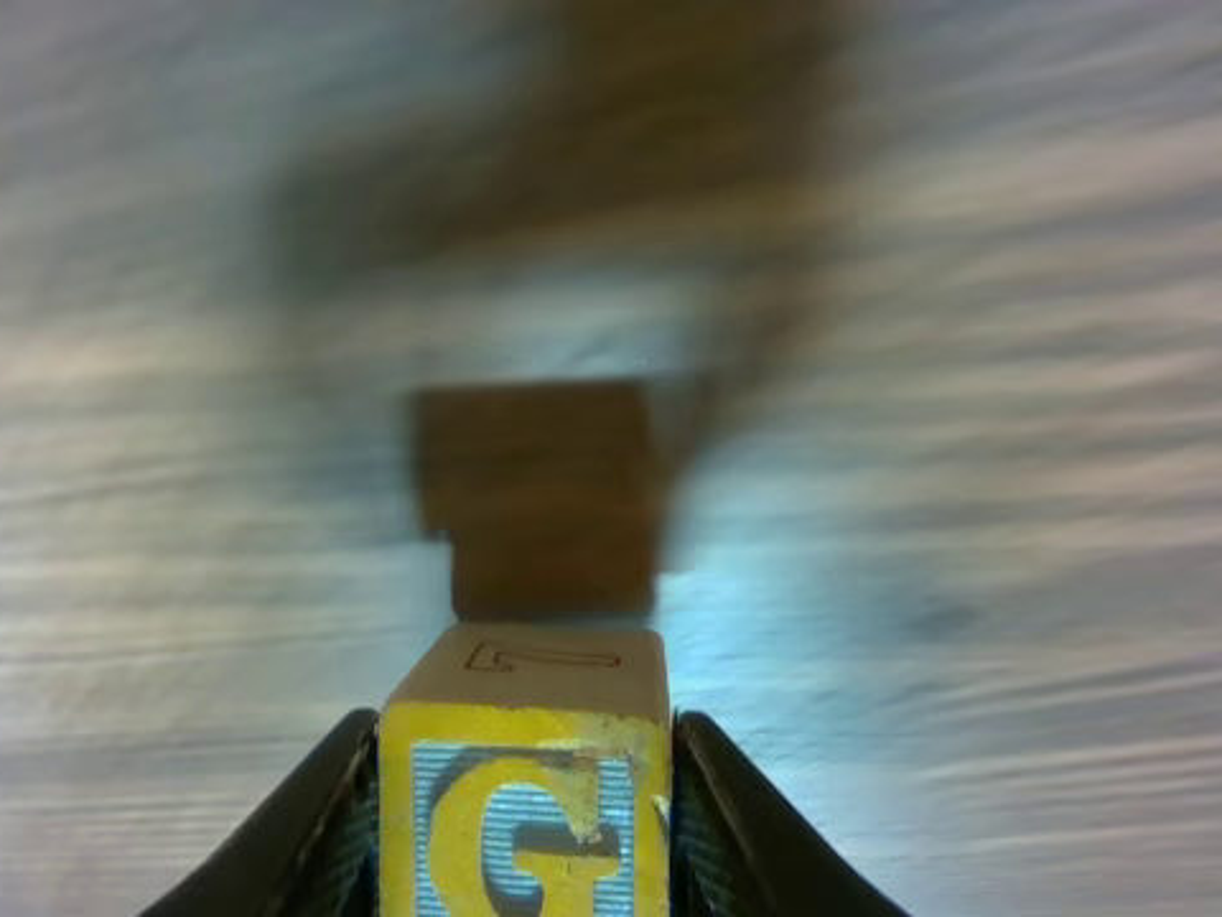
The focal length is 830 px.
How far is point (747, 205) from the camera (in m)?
0.082
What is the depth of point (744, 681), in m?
0.119
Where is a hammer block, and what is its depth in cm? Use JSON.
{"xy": [523, 724], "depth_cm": 8.0}
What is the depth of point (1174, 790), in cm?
12.4
